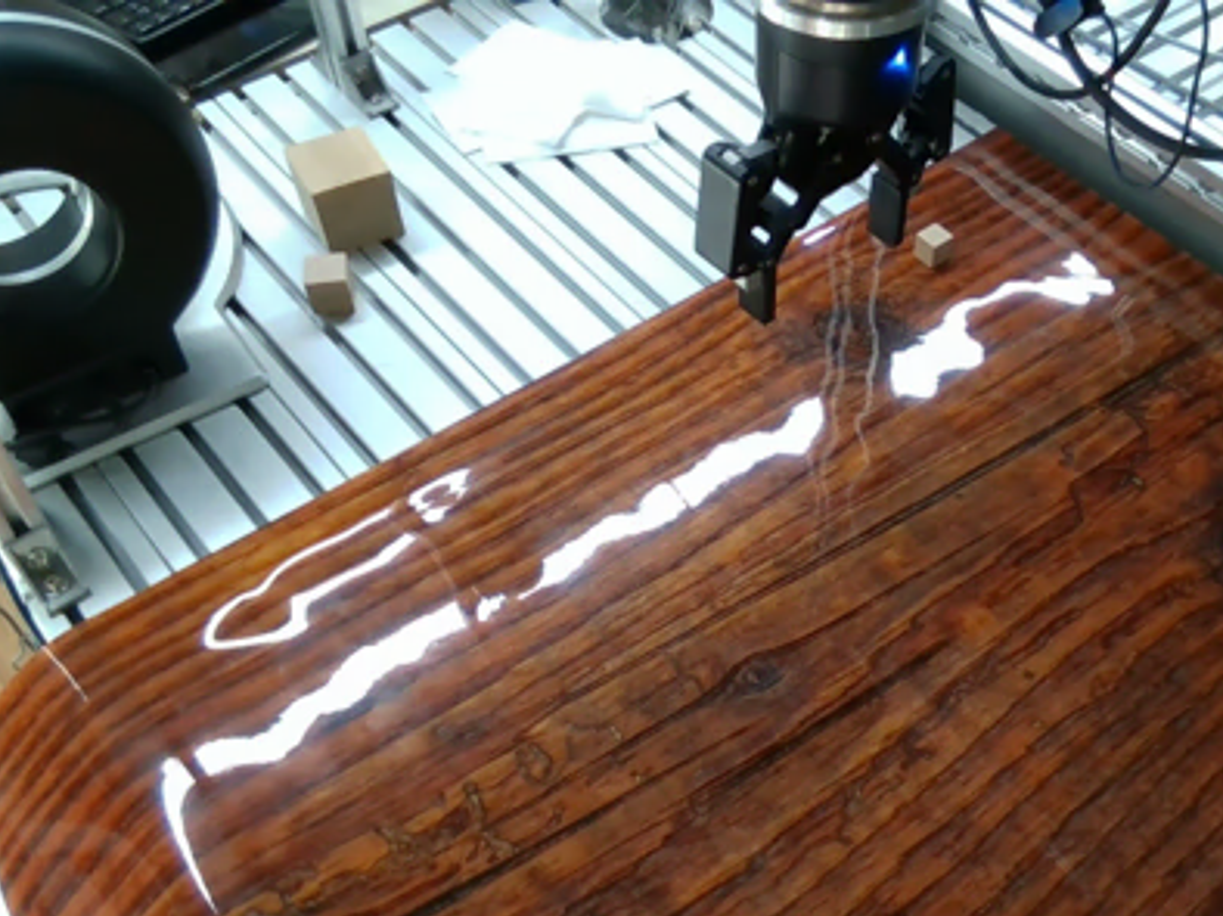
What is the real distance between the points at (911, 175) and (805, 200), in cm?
8.1
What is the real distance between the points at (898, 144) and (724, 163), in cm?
10.0
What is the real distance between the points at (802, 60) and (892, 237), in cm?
15.9
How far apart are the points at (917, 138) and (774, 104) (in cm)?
11.8
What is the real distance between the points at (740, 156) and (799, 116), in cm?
3.1
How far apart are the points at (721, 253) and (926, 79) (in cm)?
13.5
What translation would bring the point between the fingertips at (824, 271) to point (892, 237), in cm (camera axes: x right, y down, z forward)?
3.6, -2.0, 1.1
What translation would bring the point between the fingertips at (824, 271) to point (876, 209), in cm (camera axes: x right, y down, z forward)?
2.8, -3.5, 0.9
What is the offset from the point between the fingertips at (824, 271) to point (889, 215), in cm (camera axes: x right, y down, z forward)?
3.4, -3.0, 0.4
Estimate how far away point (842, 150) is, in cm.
66.2
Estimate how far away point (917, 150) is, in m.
0.73
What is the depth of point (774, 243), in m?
0.68
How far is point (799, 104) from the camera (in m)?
0.63
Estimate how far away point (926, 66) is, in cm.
69.0
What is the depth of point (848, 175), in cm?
69.1
